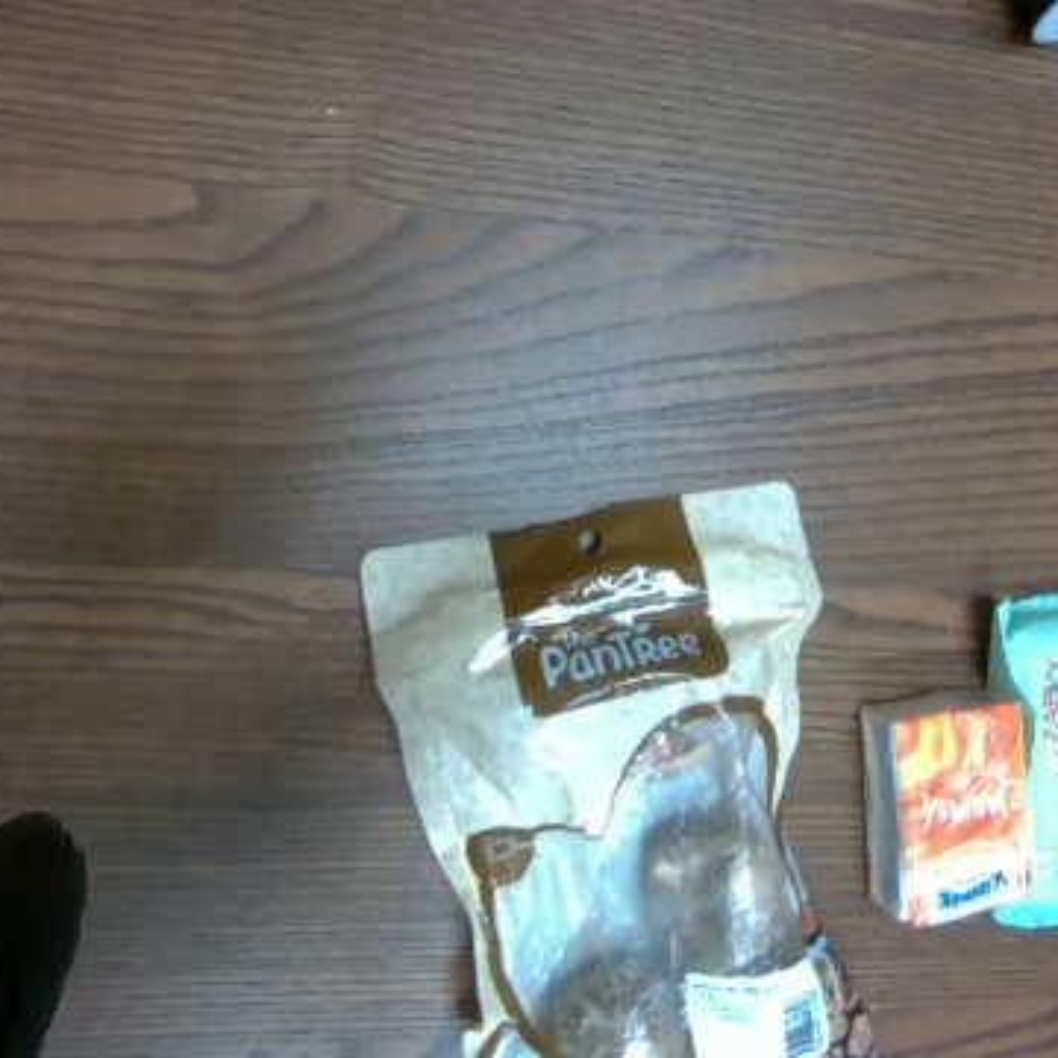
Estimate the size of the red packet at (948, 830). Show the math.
True span ≈ 7.8 cm
Edges: (941, 697), (953, 917)
Apparent span = √((953 − 941)² + (917 − 697)²) = 220 px
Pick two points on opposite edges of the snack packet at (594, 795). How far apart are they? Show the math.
True span ≈ 12.8 cm
Edges: (422, 816), (787, 773)
Apparent span = √((787 − 422)² + (816 − 773)²) = 368 px
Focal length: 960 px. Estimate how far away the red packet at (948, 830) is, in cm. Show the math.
Depth = focal length × true span ÷ apparent span = 960 × 7.8 ÷ 220 = 34.0 cm
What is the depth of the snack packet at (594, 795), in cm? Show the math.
Depth = focal length × true span ÷ apparent span = 960 × 12.8 ÷ 368 = 33.4 cm
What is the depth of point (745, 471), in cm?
34.1
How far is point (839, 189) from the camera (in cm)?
34.4
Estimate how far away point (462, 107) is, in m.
0.316
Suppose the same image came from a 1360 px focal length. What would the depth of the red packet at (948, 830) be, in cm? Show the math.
Depth = focal length × true span ÷ apparent span = 1360 × 7.8 ÷ 220 = 48.2 cm
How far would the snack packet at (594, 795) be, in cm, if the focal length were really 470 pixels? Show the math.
Depth = focal length × true span ÷ apparent span = 470 × 12.8 ÷ 368 = 16.3 cm
